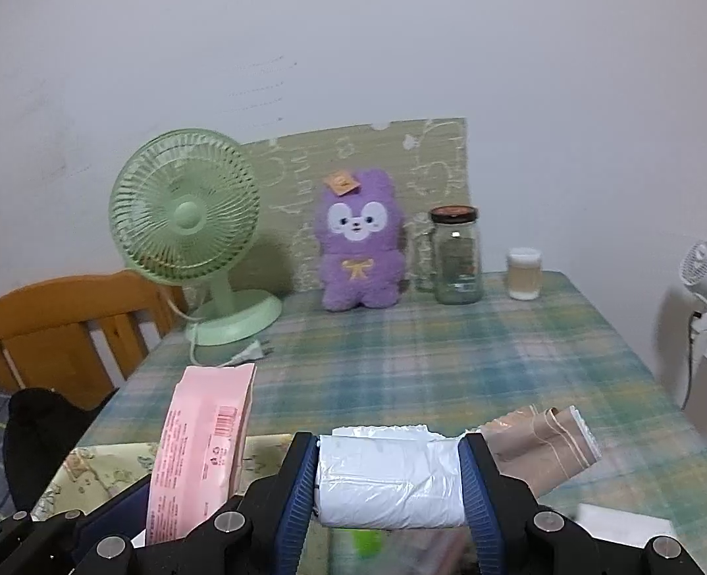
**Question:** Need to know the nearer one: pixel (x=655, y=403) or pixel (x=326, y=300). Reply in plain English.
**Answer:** That's pixel (x=655, y=403).

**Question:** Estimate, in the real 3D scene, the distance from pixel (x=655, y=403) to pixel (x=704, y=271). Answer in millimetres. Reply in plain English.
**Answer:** Around 350 mm, point to point.

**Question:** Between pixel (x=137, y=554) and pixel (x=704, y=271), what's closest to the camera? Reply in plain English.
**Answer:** Looks like pixel (x=137, y=554).

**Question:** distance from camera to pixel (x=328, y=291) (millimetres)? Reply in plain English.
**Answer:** I'd estimate 640 mm.

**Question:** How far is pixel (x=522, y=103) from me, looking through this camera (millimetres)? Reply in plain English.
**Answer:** Looks like 595 mm.

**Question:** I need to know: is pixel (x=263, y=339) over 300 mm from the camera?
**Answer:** Yes

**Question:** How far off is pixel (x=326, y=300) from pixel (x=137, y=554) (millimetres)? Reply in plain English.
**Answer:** 582 mm or so.

